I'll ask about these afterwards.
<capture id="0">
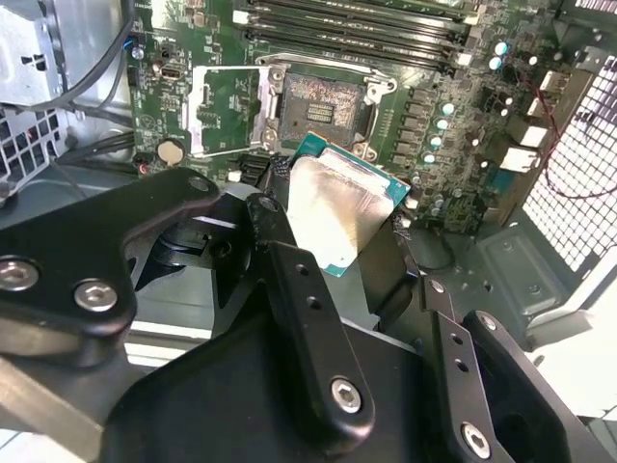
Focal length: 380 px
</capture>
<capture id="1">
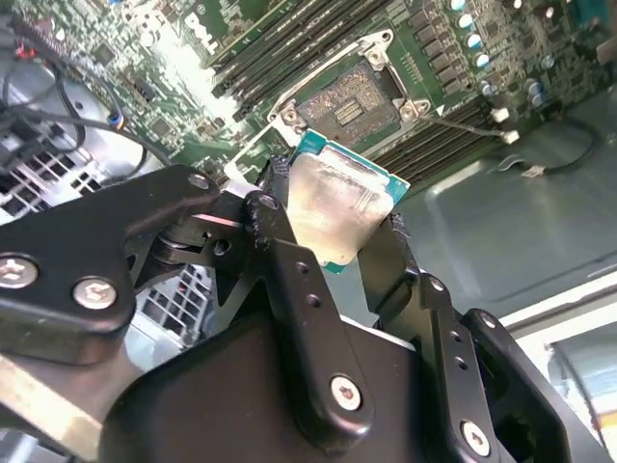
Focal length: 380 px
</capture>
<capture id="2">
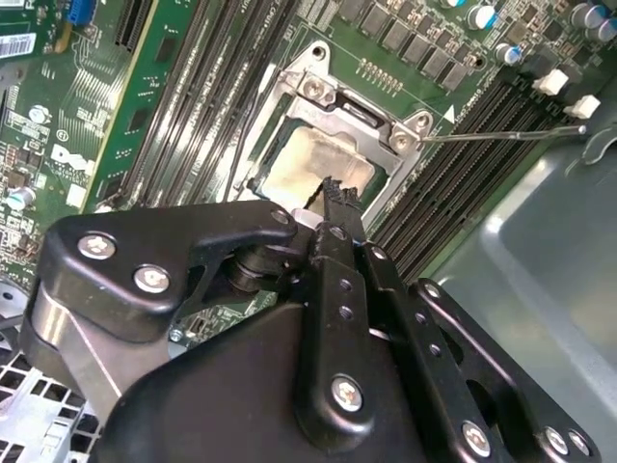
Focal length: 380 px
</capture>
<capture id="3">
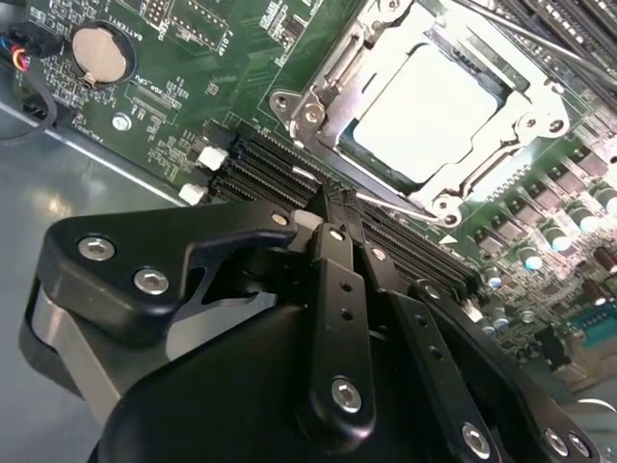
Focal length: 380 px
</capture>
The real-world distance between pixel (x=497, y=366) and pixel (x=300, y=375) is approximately 6 centimetres.
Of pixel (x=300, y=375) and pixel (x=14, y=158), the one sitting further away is pixel (x=14, y=158).
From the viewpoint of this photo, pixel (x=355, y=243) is 13 centimetres away.
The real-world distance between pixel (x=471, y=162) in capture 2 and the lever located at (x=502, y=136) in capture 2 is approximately 2 centimetres.
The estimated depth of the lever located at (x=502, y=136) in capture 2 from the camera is 18 centimetres.
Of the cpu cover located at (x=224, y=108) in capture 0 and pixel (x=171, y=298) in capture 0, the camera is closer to pixel (x=171, y=298) in capture 0.
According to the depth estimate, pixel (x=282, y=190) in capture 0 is 13 centimetres from the camera.
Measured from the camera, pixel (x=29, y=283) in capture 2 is 21 centimetres away.
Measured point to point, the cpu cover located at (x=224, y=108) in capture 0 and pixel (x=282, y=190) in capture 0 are 19 centimetres apart.
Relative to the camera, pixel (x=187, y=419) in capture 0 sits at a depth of 5 centimetres.
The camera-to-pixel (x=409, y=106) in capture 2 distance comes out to 17 centimetres.
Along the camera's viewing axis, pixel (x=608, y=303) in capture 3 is 20 centimetres out.
